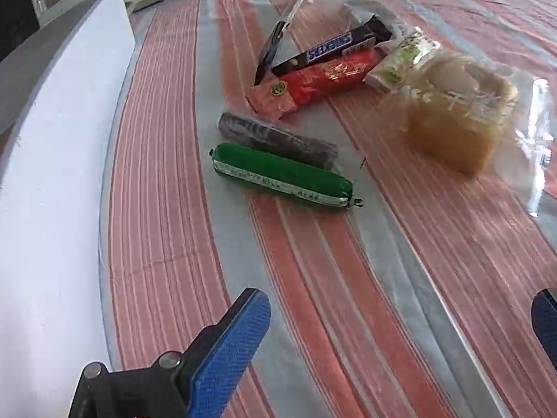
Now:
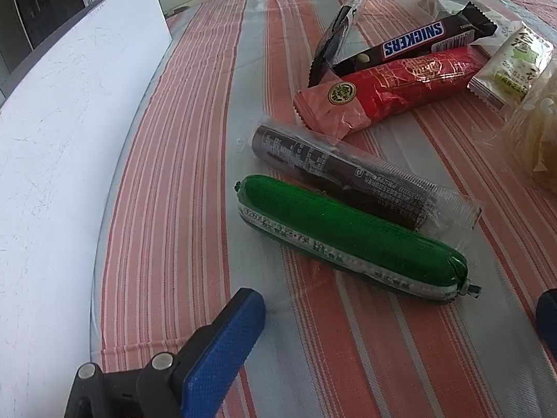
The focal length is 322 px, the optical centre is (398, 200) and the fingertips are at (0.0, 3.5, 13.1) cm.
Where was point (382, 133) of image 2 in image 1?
[305, 114]
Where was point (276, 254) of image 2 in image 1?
[239, 191]
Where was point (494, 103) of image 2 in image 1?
[383, 90]
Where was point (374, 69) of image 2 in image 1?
[300, 71]
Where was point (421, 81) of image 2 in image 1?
[331, 78]
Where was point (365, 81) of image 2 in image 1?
[294, 80]
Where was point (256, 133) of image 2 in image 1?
[222, 117]
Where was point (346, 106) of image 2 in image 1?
[281, 97]
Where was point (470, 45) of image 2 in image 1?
[373, 48]
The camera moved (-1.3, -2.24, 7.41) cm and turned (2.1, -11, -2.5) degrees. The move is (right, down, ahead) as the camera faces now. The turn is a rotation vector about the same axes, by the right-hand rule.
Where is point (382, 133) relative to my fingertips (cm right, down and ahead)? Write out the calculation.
Same point in image 1: (305, 114)
Lens distortion: small
Corrected for the turn = (305, 114) rotated by (-2.1, 11, 2.5) degrees = (373, 127)
Parallax in x = 373 − 382 = -9 px, too small to triangulate
Depth by eye ≈ 15.8 cm
Right of the camera = (x − centre x) × depth / focal length = (382 − 398) × 15.8 / 322 = -0.8 cm
Down from the camera = (y − centre y) × depth / focal length = (133 − 200) × 15.8 / 322 = -3.3 cm
From the fingertips = (right, down, depth) − fingertips = (-0.8, -3.3, 15.8) − (0.0, 3.5, 13.1) = (-0.8, -6.8, 2.7) cm
Would closing now pinch that exact spot? no
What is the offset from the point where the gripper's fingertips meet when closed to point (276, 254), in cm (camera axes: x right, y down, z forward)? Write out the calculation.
Same point in image 1: (239, 191)
Lens distortion: too large to triangulate
Depth by eye ≈ 11.9 cm
Right of the camera ≈ -4.8 cm
Down from the camera ≈ 2.1 cm
From the fingertips = (right, down, depth) − fingertips = (-4.8, 2.1, 11.9) − (0.0, 3.5, 13.1) = (-4.8, -1.4, -1.2) cm
Would closing now pinch that exact spot? maybe
